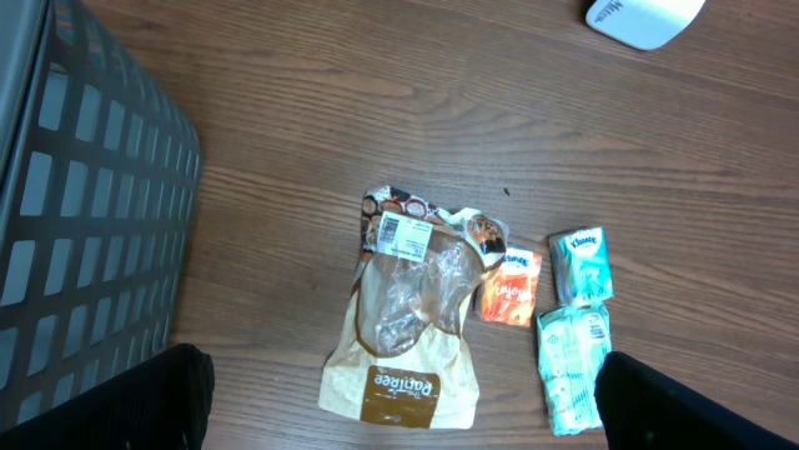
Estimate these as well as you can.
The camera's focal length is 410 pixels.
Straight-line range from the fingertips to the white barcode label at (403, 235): twenty-eight centimetres.
